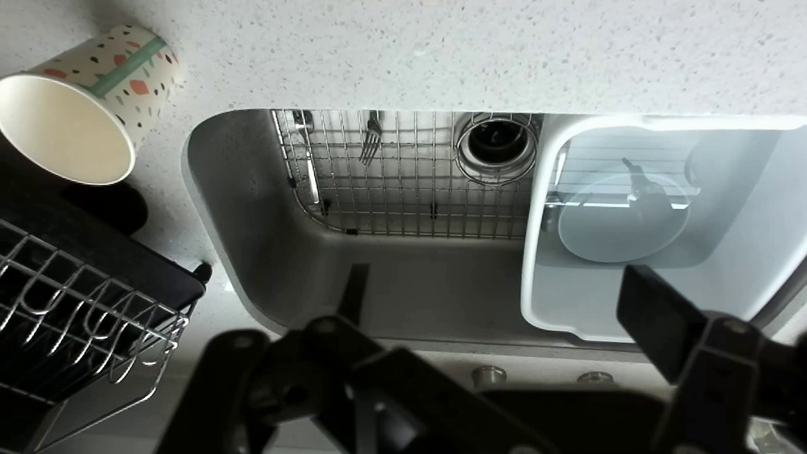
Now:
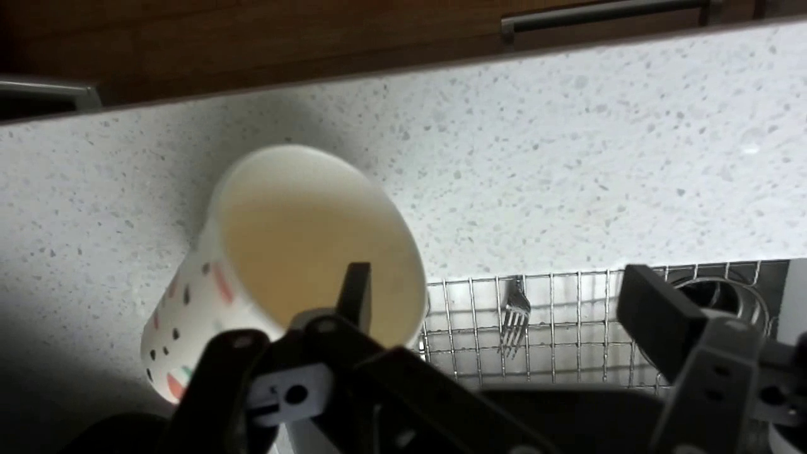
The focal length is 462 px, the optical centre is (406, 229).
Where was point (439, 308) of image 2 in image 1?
[319, 127]
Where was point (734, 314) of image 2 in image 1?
[521, 144]
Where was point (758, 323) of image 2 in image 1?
[531, 151]
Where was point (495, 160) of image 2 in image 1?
[292, 45]
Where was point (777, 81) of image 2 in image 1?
[425, 19]
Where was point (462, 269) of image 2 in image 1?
[282, 103]
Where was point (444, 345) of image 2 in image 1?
[323, 154]
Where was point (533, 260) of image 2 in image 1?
[321, 102]
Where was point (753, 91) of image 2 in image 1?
[415, 23]
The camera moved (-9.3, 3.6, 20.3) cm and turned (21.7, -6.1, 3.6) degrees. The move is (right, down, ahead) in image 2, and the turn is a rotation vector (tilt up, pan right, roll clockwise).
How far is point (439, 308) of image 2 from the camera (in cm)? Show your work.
In image 1: (319, 127)
Lens distortion: small
With the camera's turn undone = (319, 127) rotated by (-21.7, 6.1, -3.6) degrees = (370, 308)
Shift in x = 370 - 439 = -69 px
Pixels from centre = 370 - 406 = -36 px
Depth = (focal length · move right - pixels from centre · move ahead) / shift = (462 · (-9.3) - (-36) · 20.3) / (-69) = (-4296.6 - (-730.8)) / (-69) = -3565.8 / (-69) = 51.7 cm
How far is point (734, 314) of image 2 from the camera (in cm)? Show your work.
In image 1: (521, 144)
Lens distortion: small
With the camera's turn undone = (521, 144) rotated by (-21.7, 6.1, -3.6) degrees = (575, 312)
Shift in x = 575 - 734 = -159 px
Pixels from centre = 575 - 406 = 169 px
Depth = (focal length · move right - pixels from centre · move ahead) / shift = (462 · (-9.3) - 169 · 20.3) / (-159) = (-4296.6 - 3430.7) / (-159) = -7727.3 / (-159) = 48.6 cm
